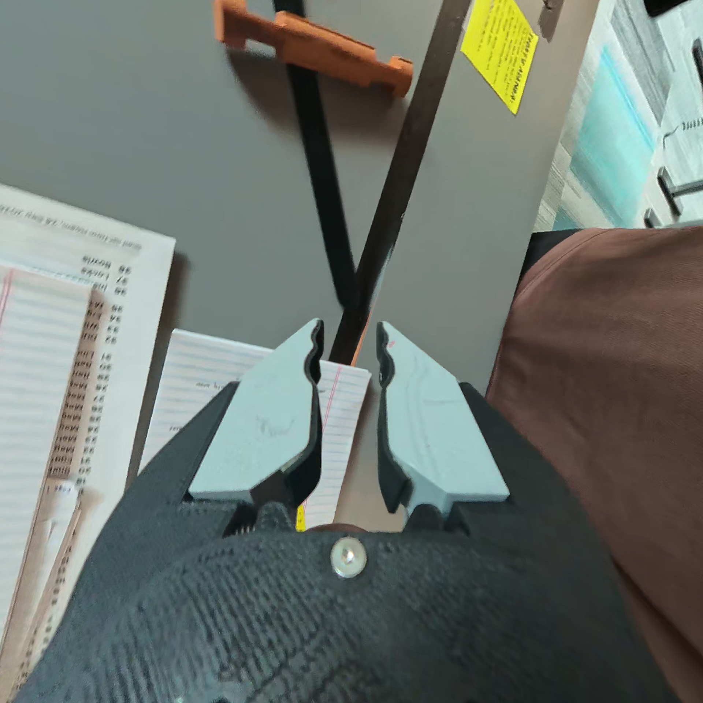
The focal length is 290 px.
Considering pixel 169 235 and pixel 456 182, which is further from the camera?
pixel 456 182

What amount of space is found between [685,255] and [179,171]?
1.072ft

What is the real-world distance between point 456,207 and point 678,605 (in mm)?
289

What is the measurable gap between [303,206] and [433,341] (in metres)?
0.147

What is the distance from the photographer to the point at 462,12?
22.9 cm

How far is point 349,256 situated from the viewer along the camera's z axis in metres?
0.206

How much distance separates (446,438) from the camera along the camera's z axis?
7.6 cm

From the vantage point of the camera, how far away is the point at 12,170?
4.84 inches

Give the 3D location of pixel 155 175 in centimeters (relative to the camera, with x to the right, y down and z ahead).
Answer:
(-9.8, -8.8, 14.7)

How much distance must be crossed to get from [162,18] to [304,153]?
0.083 m

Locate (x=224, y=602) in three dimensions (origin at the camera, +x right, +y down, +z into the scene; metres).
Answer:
(-0.019, 0.038, 0.045)

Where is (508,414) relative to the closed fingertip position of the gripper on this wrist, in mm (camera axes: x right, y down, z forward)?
(140, 71, 110)

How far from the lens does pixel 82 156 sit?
5.23 inches

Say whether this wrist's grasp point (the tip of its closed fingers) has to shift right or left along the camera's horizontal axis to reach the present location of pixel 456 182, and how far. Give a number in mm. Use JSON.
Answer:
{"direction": "right", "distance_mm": 88}

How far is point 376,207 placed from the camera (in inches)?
8.34

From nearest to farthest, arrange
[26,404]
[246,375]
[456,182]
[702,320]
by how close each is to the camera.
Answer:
[246,375] < [26,404] < [702,320] < [456,182]

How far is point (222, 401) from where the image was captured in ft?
0.285

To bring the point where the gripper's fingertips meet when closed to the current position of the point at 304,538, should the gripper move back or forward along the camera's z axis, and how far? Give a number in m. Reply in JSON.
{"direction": "back", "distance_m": 0.100}

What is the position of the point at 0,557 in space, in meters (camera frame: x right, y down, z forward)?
(-0.155, 0.091, 0.130)

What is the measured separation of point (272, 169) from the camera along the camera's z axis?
0.571 ft

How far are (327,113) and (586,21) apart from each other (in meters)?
0.347

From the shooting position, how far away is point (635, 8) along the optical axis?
1733 mm

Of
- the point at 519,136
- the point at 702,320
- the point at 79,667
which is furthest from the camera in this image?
the point at 519,136

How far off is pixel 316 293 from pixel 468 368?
16.9 centimetres

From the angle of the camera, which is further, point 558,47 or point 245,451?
point 558,47

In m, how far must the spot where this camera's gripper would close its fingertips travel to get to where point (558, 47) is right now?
0.375

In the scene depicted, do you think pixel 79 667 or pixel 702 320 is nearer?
pixel 79 667
